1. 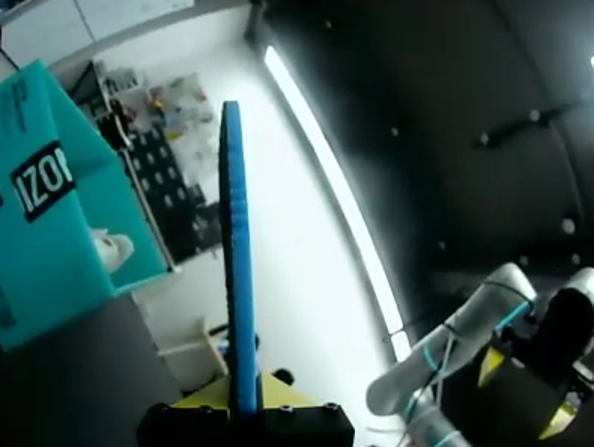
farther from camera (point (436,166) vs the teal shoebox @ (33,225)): Point (436,166).
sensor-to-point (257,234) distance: 11 feet.
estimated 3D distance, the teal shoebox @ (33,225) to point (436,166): 10 feet.
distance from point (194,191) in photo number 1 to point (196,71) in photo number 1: 5 feet.
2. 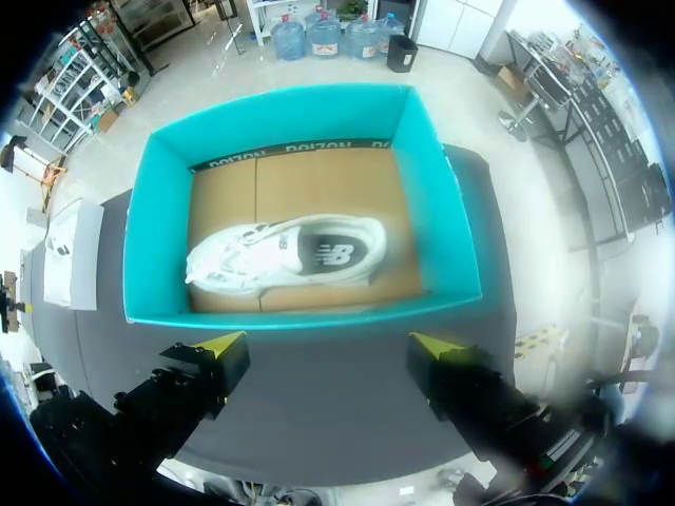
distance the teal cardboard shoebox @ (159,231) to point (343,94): 1 foot.
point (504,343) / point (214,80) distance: 8 feet.
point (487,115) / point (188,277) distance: 7 feet.
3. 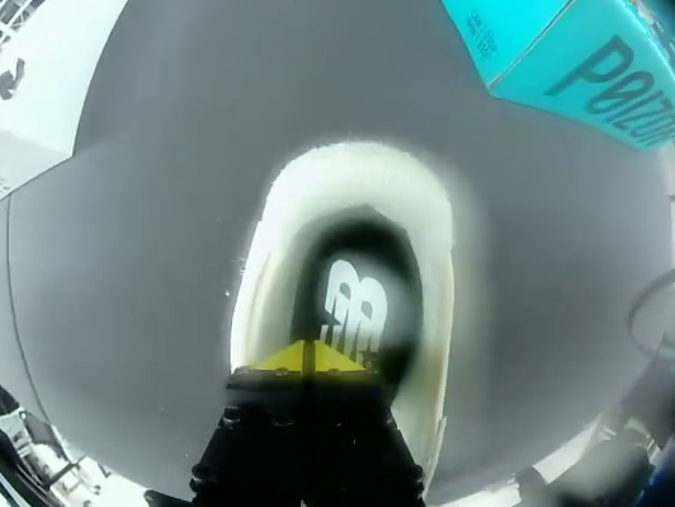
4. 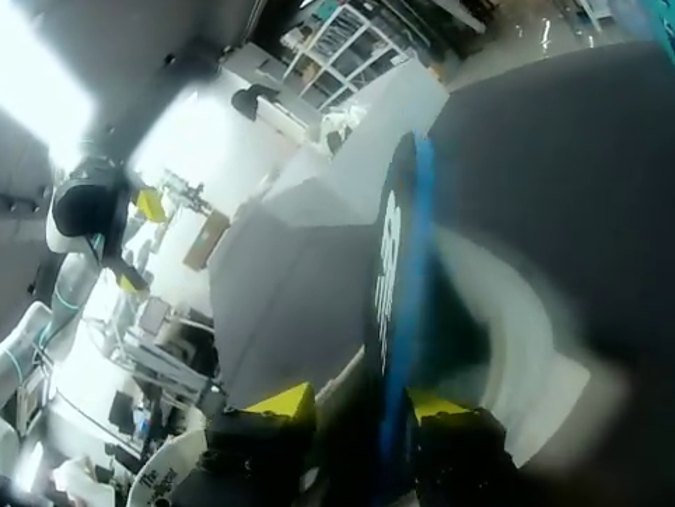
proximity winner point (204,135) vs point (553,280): Point (553,280).
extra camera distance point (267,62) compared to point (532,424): 14 feet.
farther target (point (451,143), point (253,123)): Point (253,123).
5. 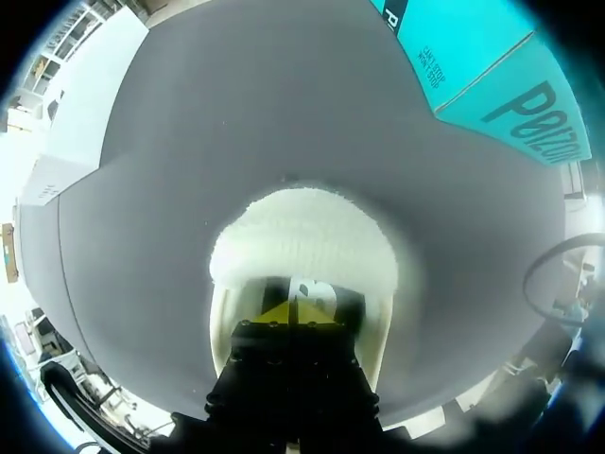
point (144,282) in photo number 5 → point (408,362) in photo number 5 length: 1 foot.
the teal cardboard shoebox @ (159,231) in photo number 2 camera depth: 1 foot.
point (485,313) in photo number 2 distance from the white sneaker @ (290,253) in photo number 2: 1 foot.
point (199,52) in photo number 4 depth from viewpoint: 12 feet.
